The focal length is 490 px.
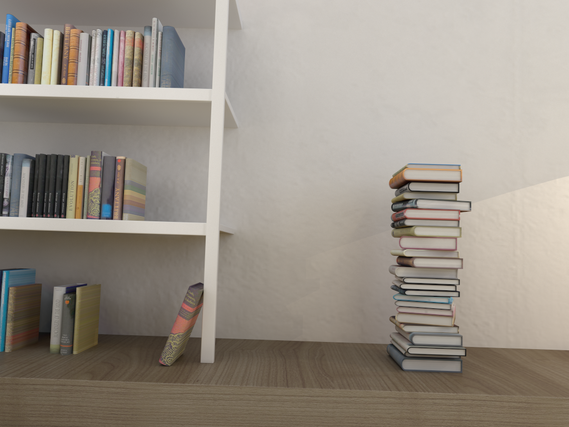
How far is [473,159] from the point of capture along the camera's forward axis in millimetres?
2135

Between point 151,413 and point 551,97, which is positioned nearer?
point 151,413

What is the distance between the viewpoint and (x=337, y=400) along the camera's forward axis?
54.2 inches

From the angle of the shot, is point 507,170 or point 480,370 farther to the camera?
point 507,170

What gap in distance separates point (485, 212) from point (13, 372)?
1851 millimetres

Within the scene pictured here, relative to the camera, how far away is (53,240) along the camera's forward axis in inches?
84.0

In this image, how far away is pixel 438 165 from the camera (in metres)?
1.70

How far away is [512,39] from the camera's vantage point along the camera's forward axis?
2170 millimetres

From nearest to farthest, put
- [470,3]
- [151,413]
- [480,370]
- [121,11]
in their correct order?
1. [151,413]
2. [480,370]
3. [121,11]
4. [470,3]

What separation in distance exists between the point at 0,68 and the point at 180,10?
72 cm

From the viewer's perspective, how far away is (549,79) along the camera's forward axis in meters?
2.16

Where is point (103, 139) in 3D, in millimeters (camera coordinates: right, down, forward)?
(-794, -325, 2162)

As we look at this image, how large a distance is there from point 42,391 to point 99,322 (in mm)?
724

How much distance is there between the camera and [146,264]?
6.96ft

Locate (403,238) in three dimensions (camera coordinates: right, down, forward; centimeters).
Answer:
(41, 9, 170)

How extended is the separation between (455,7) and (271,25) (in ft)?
2.70

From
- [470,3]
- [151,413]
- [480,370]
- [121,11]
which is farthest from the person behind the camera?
[470,3]

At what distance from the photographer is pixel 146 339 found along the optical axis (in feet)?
6.58

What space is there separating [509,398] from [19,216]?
65.9 inches

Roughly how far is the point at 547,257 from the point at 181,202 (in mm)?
1583

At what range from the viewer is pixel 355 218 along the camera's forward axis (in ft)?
6.96

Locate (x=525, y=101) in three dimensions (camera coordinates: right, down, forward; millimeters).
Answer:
(1051, -489, 2150)

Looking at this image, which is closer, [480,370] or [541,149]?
[480,370]
